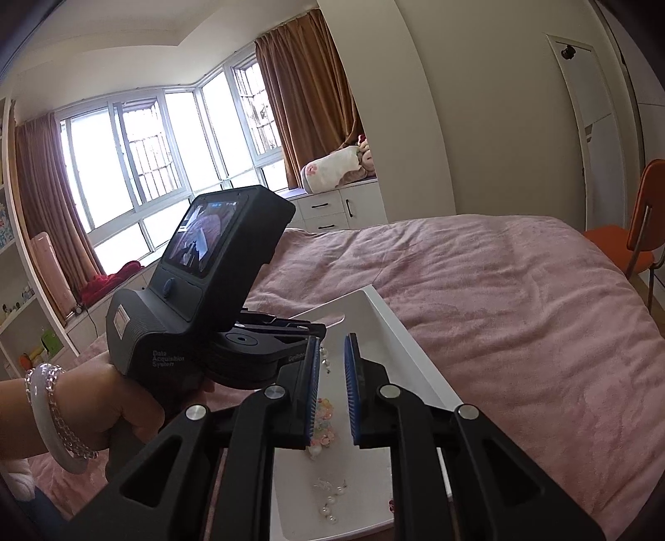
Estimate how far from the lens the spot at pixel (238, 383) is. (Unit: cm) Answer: Maybe 10.9 cm.
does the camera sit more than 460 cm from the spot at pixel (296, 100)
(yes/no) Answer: No.
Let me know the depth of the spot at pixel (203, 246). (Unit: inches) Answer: Looks like 4.6 in.
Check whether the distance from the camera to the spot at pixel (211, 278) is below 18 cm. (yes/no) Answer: Yes.
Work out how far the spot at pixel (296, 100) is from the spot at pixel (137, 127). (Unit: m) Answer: Estimated: 1.700 m.
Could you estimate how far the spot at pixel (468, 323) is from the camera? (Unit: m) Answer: Looks like 0.353 m.
